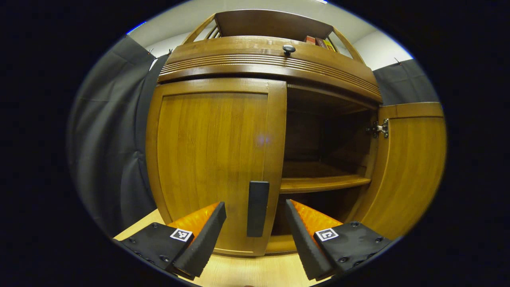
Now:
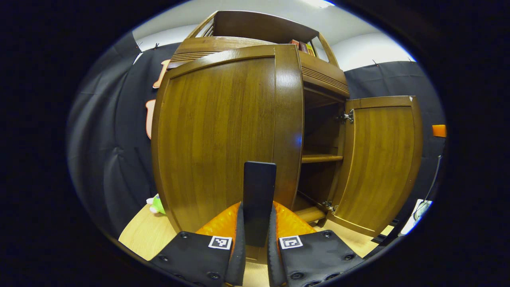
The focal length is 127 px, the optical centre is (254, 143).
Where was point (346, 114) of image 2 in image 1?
[379, 126]
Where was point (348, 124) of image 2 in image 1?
[381, 138]
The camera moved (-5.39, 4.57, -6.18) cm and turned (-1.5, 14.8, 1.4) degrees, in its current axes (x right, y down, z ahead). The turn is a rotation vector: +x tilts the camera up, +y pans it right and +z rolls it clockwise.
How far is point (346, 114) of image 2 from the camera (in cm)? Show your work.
In image 1: (379, 126)
Lens distortion: too large to triangulate
Depth by eye ≈ 34.5 cm
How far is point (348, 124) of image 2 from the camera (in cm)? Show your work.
In image 1: (381, 138)
Lens distortion: too large to triangulate
Depth by eye ≈ 34.3 cm
